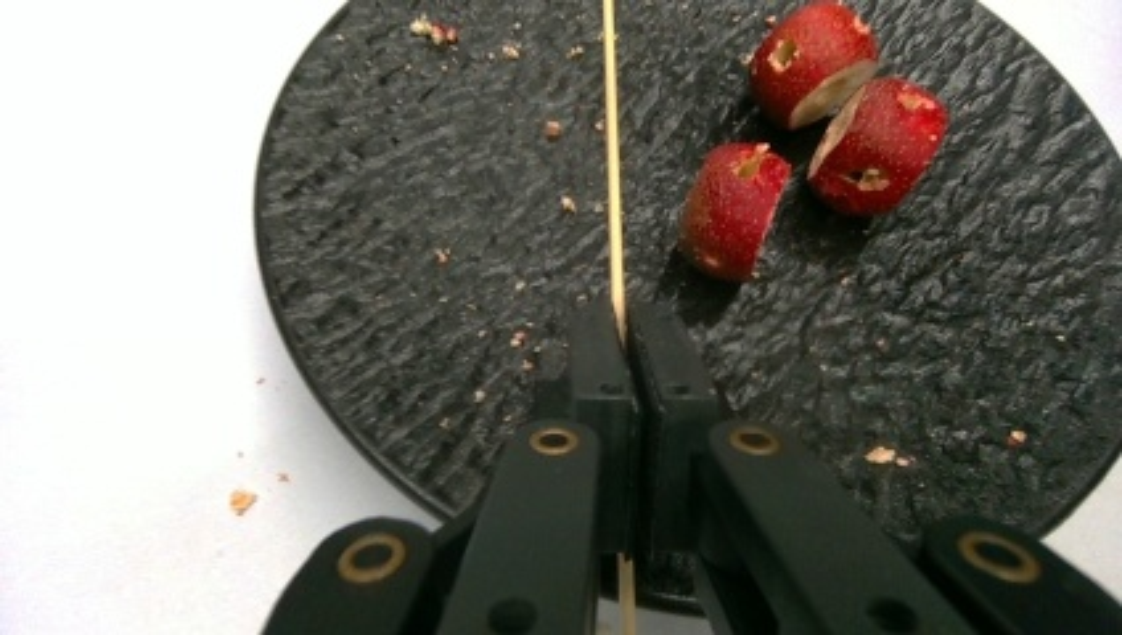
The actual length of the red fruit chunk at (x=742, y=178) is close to 2.7 cm.
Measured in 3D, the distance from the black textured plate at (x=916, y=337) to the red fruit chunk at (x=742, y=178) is 5.5 cm.
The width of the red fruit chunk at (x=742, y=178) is 1.7 cm.
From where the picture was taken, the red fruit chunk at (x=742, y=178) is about 11.6 cm away.
